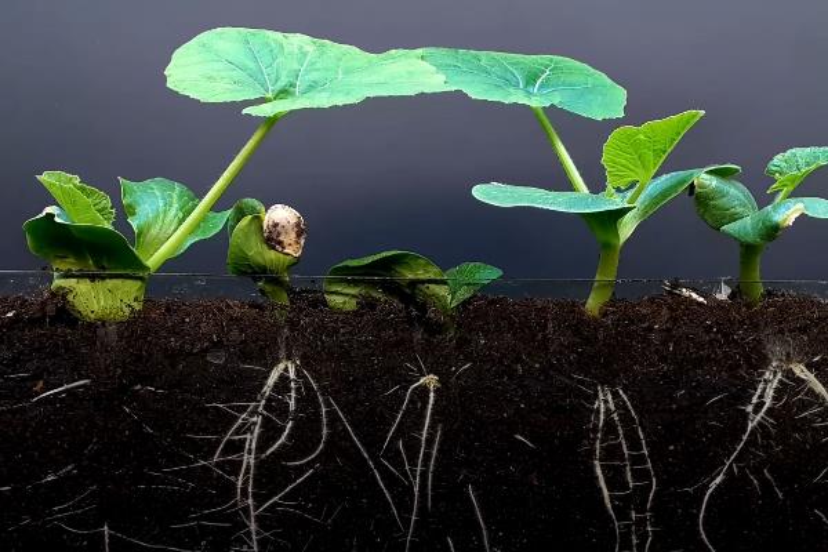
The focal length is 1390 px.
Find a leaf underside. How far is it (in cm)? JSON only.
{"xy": [293, 72], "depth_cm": 43.3}
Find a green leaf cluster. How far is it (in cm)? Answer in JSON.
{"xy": [104, 244], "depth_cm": 39.4}
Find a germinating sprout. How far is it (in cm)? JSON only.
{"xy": [405, 280], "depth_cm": 38.8}
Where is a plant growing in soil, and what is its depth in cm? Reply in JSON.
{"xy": [180, 210], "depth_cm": 44.3}
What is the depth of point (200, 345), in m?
0.384
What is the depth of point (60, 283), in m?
0.391
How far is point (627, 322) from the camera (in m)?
0.392
